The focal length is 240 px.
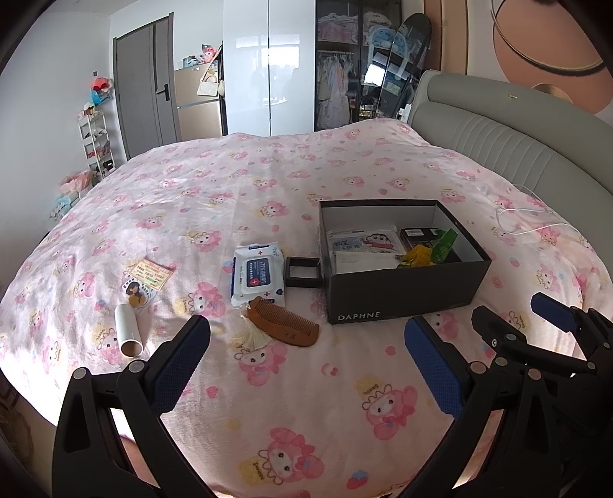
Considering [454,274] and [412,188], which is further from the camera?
[412,188]

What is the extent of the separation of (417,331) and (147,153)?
159.3cm

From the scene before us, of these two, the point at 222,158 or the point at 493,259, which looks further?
the point at 222,158

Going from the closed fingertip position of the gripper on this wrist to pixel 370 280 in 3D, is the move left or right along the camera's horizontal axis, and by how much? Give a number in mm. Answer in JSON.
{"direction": "right", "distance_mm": 94}

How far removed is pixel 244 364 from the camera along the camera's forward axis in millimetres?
297

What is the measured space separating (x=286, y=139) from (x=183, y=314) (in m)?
1.103

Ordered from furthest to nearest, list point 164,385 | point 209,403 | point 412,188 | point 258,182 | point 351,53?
point 351,53 → point 258,182 → point 412,188 → point 209,403 → point 164,385

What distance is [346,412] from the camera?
0.804 feet

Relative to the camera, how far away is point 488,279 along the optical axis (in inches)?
14.50

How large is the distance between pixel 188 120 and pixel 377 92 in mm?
1779

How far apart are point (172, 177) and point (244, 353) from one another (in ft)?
2.830

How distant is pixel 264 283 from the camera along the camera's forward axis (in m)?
0.408

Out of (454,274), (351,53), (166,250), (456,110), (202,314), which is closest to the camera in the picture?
(454,274)

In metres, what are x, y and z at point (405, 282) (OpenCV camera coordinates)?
(0.153, 0.051, 0.333)

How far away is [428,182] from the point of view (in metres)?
0.688

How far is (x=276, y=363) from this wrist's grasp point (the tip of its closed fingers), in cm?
22.0

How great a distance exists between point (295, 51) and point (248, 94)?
560 millimetres

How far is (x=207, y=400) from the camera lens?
0.241 m

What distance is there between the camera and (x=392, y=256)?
445 mm

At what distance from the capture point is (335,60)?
5.198 ft

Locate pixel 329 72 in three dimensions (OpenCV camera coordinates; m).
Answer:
(0.212, -1.527, 1.613)

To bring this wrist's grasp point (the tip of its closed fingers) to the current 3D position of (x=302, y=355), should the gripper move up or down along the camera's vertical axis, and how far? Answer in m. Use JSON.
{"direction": "down", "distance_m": 0.120}

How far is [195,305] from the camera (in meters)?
0.382

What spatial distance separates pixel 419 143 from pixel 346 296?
41.51 inches

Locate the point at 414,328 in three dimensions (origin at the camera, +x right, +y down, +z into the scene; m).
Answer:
(0.052, 0.038, 0.098)

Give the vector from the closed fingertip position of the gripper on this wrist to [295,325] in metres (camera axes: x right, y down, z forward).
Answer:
(-0.014, 0.085, 0.229)
